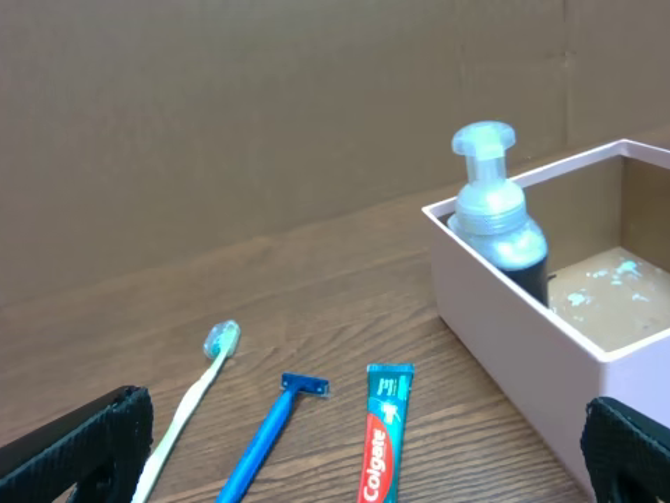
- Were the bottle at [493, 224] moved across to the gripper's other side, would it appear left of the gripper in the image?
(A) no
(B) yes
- B
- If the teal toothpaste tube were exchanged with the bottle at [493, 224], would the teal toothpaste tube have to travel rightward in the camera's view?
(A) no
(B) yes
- B
